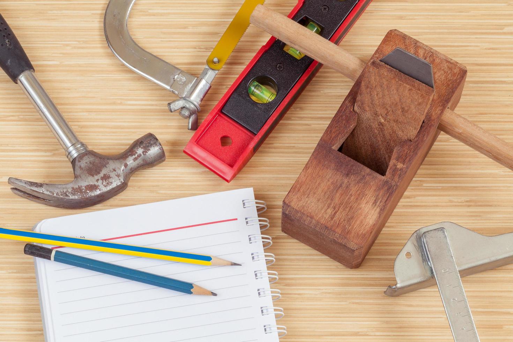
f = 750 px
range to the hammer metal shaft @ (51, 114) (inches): 21.6
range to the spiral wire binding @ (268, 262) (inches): 21.3
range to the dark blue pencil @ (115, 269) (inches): 20.8
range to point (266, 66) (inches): 21.8
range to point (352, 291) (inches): 20.9
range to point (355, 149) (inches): 20.5
